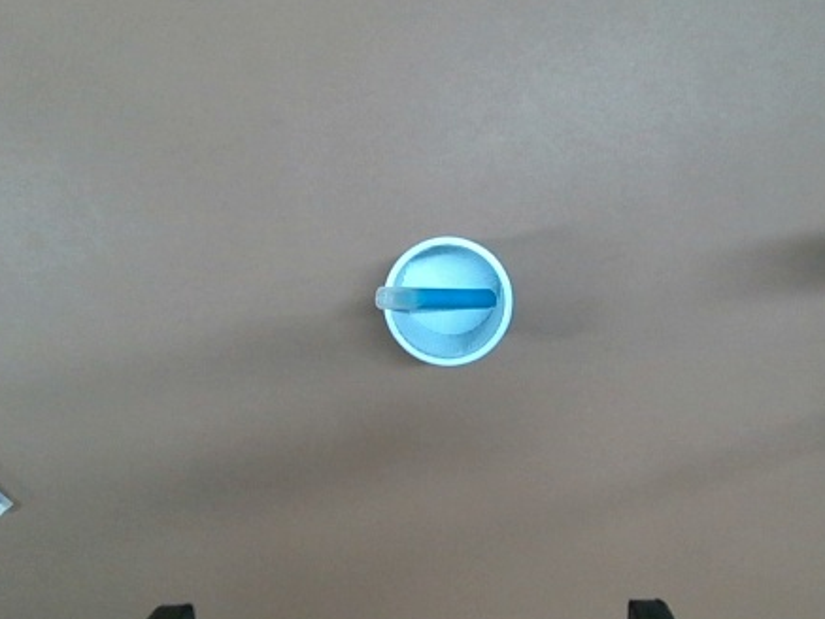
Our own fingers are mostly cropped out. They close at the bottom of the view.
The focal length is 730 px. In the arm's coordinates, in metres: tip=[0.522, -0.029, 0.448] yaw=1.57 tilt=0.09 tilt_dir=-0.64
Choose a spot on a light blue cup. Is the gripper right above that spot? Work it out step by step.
Light blue cup: pixel (450, 336)
Going straight down, the gripper lands at: (472, 319)
Error right in the picture ≈ -0.018 m
Error up in the picture ≈ -0.013 m
Picture right, in the arm's axes = (cos(yaw), sin(yaw)) = (cos(1.57), sin(1.57)) = (0.001, 1.000)
Picture up, in the arm's axes = (-sin(yaw), cos(yaw)) = (-1.000, 0.001)
Move = error right · picture right + error up · picture up = -0.018 · (0.001, 1.000) + (-0.013) · (-1.000, 0.001) = (0.013, -0.018) m
New position = tip + move = (0.522, -0.029) + (0.013, -0.018) = (0.535, -0.047) m
Distance to move = √(0.013² + (-0.018)²) = 0.022 m
Lined up (within 0.02 m)? 0.022 ≥ 0.02, so no
